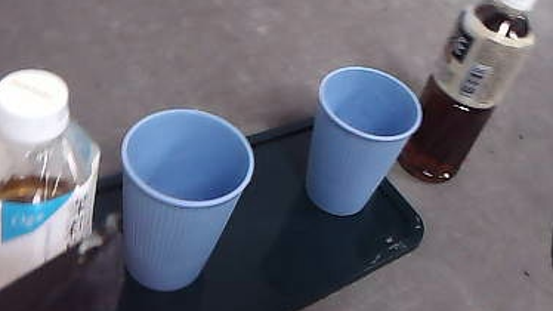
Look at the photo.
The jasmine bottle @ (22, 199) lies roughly 237 mm from the fingertips.
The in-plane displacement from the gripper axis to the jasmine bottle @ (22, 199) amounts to 146 mm to the left and 88 mm down.
